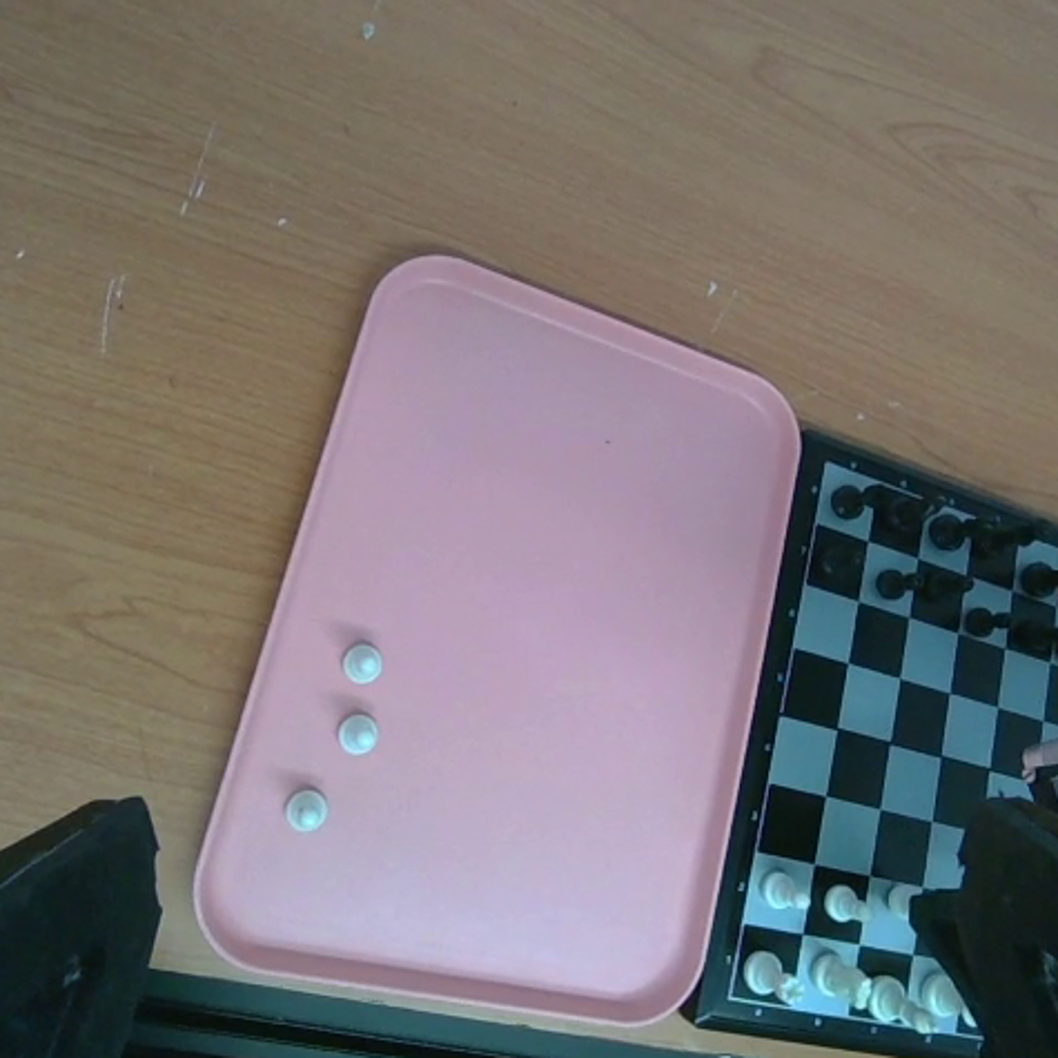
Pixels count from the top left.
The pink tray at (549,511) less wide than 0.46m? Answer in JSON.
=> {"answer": true}
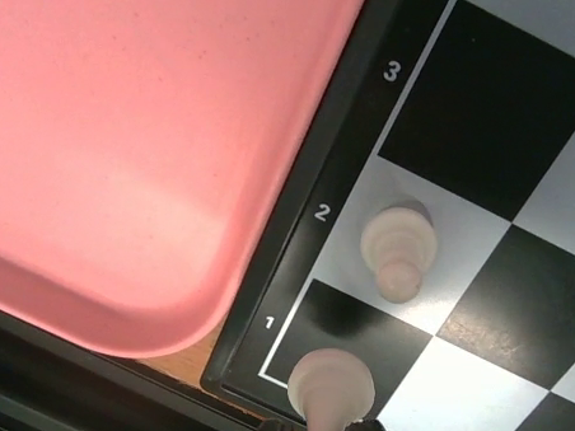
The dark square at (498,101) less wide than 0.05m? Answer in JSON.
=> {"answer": true}
